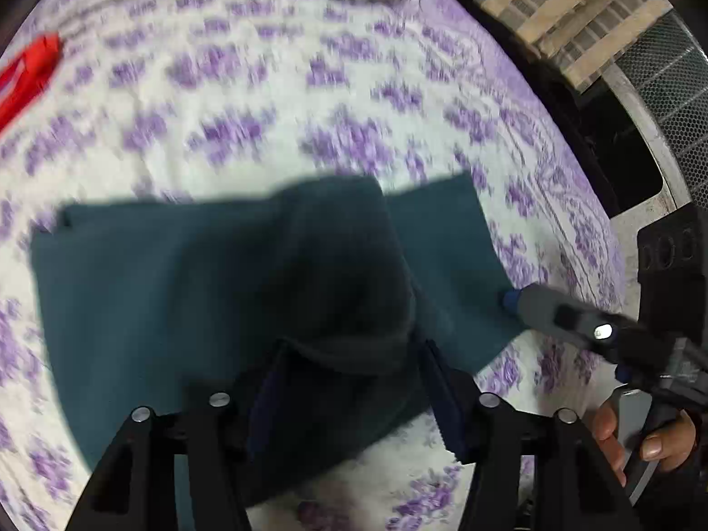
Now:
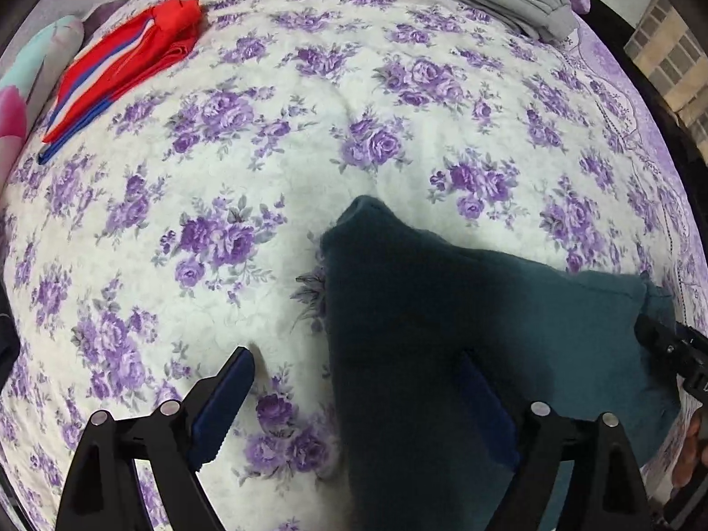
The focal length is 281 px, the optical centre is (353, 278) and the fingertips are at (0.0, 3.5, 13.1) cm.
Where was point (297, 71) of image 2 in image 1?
[108, 88]
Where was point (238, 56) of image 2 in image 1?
[74, 85]
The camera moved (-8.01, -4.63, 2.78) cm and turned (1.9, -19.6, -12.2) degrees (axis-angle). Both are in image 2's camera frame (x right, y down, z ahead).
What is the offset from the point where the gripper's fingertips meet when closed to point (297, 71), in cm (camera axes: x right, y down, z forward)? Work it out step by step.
Same point in image 1: (108, 88)
Lens distortion: too large to triangulate
Depth by eye ≈ 16.6 cm
Right of the camera ≈ -4.2 cm
Down from the camera ≈ -15.5 cm
Offset = (right, down, depth) - fingertips = (-4.2, -15.5, 16.6) - (0.0, 3.5, 13.1) = (-4.2, -19.0, 3.5) cm
Between the fingers? no
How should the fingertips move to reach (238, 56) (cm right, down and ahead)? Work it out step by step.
Same point in image 1: (74, 85)
Lens distortion: too large to triangulate
Depth by eye ≈ 17.0 cm
Right of the camera ≈ -10.0 cm
Down from the camera ≈ -19.2 cm
Offset = (right, down, depth) - fingertips = (-10.0, -19.2, 17.0) - (0.0, 3.5, 13.1) = (-10.0, -22.7, 3.9) cm
Between the fingers? no
